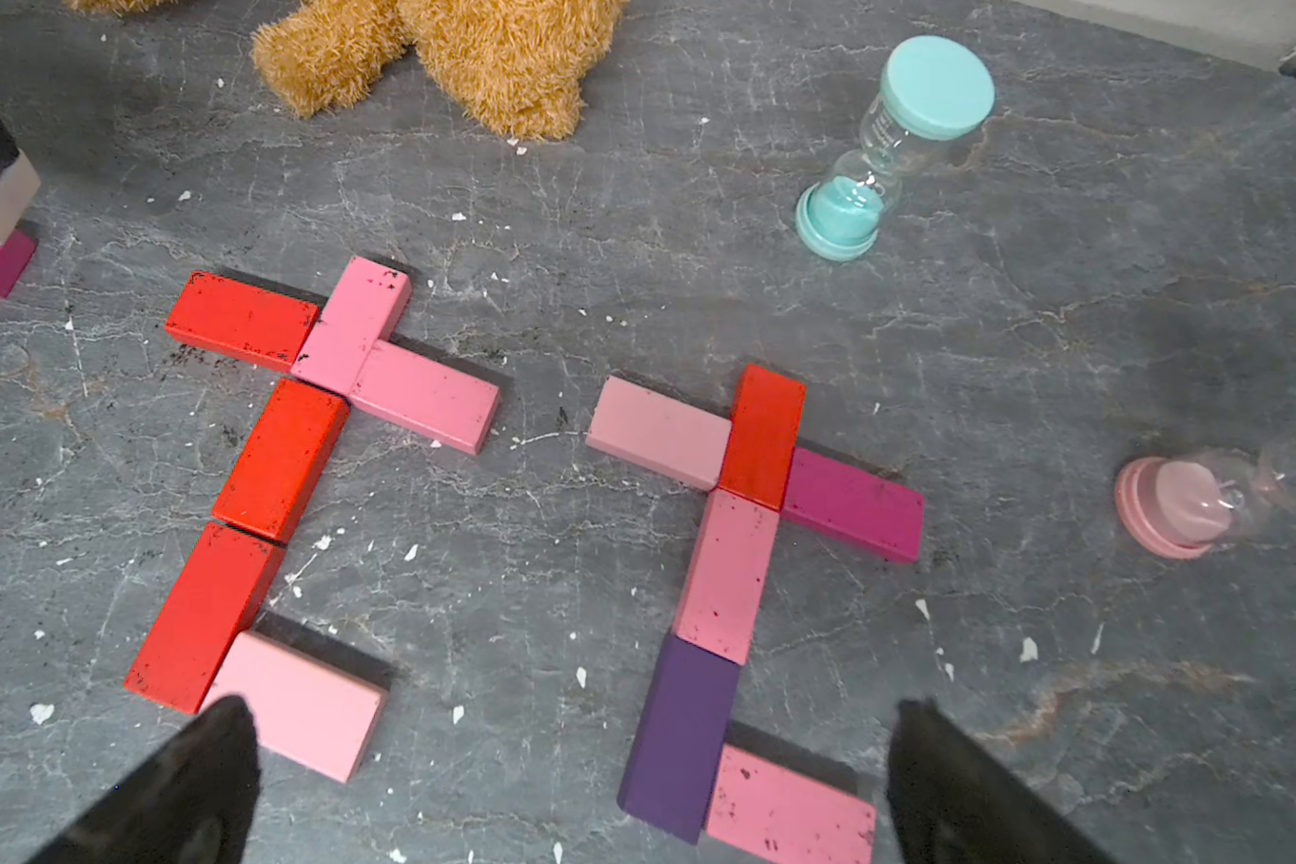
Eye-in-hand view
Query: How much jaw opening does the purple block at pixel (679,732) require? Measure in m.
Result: 0.032 metres.
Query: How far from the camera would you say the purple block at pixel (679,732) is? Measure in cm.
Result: 24.3 centimetres.
